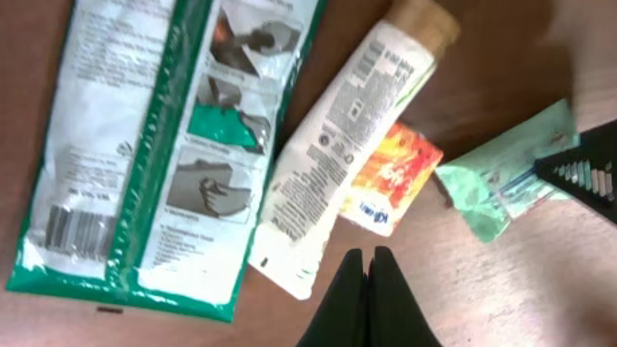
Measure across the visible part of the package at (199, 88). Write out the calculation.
Real size ≈ 13.1 cm
Edge pixels: (61, 57), (284, 107)
Size in pixels = sqrt((284 - 61)^2 + (107 - 57)^2) = 229 px
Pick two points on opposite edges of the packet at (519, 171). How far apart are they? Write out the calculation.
Real size ≈ 6.3 cm
Edge pixels: (500, 136), (536, 203)
Size in pixels = sqrt((536 - 500)^2 + (203 - 136)^2) = 76 px
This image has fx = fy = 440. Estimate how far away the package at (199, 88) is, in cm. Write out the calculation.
Depth = focal length * real size / size in pixels = 440 * 13.1 / 229 = 25.2 cm
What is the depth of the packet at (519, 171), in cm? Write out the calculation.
Depth = focal length * real size / size in pixels = 440 * 6.3 / 76 = 36.5 cm
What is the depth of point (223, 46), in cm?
26.7
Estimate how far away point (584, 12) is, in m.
0.36
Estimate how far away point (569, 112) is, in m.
0.37
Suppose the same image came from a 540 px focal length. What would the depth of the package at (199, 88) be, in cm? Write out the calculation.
Depth = focal length * real size / size in pixels = 540 * 13.1 / 229 = 30.9 cm
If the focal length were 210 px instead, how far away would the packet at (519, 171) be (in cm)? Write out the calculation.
Depth = focal length * real size / size in pixels = 210 * 6.3 / 76 = 17.4 cm
